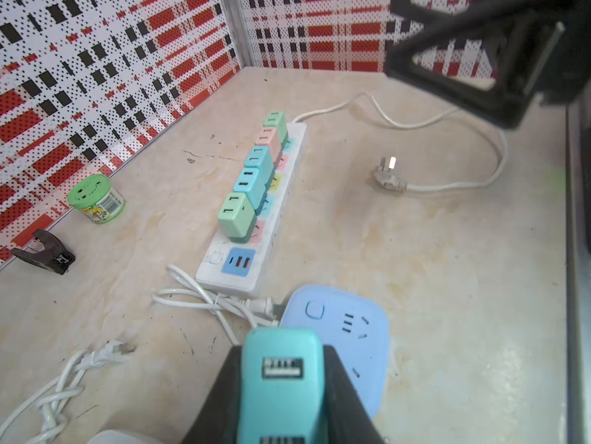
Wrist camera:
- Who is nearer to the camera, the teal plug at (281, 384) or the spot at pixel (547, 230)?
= teal plug at (281, 384)
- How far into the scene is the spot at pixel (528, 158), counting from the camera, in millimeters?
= 352
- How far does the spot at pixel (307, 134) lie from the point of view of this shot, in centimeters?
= 44.5
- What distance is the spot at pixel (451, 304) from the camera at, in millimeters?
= 260
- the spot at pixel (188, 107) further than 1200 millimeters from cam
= No
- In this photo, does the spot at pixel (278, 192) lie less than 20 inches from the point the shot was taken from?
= Yes
